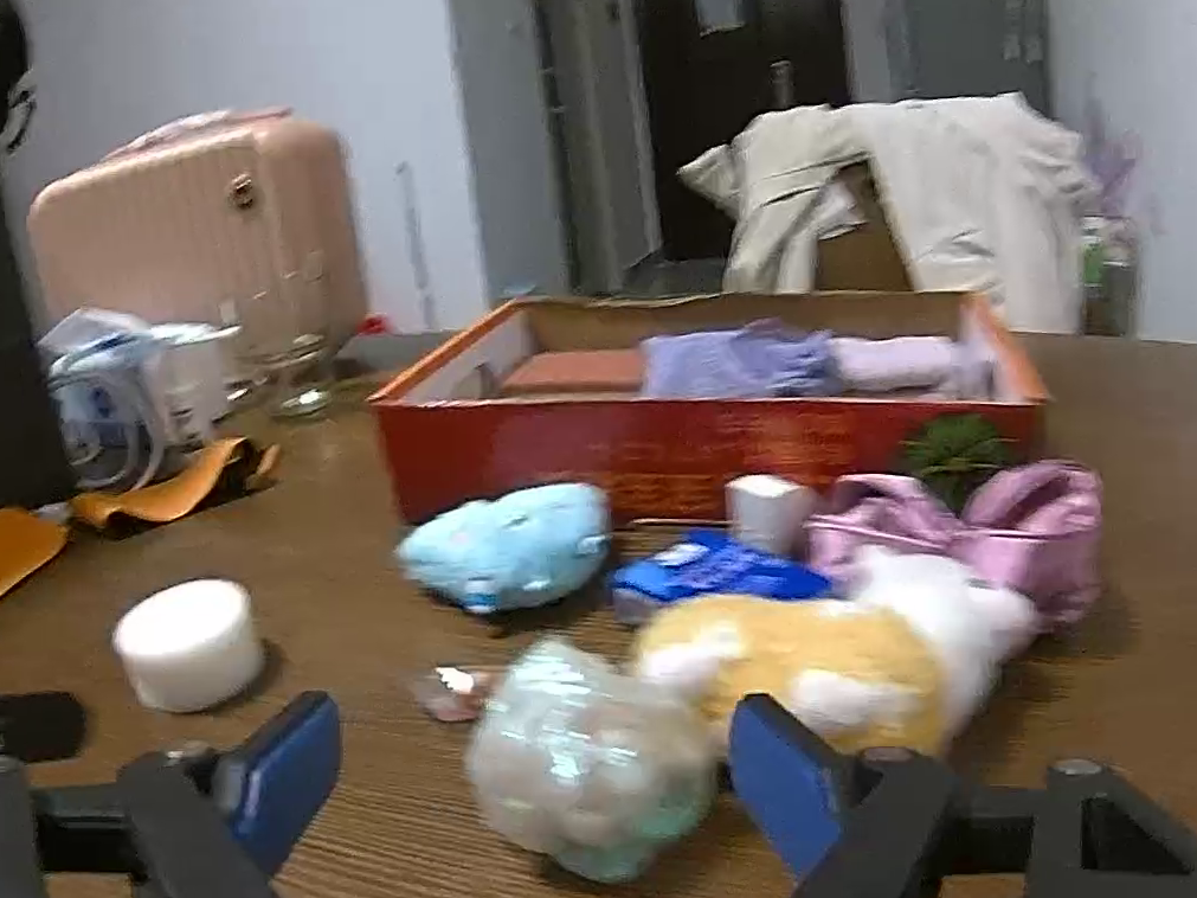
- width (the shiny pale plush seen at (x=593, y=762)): 67 mm
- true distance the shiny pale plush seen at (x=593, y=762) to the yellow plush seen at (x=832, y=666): 70 mm
